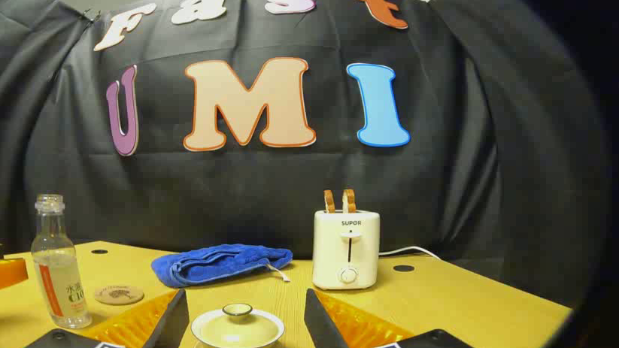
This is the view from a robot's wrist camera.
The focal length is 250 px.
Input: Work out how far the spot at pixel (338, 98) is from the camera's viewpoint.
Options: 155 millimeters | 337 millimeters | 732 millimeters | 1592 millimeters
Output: 732 millimeters
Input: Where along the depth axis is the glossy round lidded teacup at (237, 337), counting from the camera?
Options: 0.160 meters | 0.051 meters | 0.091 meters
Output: 0.160 meters
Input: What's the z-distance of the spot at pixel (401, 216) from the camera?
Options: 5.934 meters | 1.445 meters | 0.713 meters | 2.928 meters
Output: 0.713 meters
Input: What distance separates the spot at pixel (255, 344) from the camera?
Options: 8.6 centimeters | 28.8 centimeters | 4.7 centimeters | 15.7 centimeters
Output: 15.7 centimeters
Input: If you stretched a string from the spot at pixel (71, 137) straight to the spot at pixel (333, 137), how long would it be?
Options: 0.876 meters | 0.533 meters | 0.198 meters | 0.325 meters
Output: 0.876 meters
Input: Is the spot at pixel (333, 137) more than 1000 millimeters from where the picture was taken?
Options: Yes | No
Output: No
